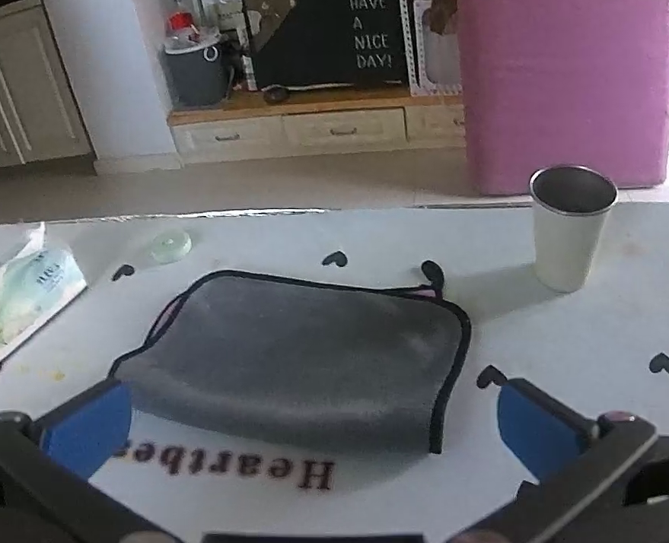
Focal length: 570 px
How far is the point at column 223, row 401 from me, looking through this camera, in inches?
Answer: 18.3
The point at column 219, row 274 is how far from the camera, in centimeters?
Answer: 61.3
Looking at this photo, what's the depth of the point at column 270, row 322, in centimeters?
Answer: 54.9
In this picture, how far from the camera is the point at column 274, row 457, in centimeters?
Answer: 44.1
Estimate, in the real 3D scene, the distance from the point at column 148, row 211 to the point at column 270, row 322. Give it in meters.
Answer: 1.809
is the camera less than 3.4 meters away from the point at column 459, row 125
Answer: yes
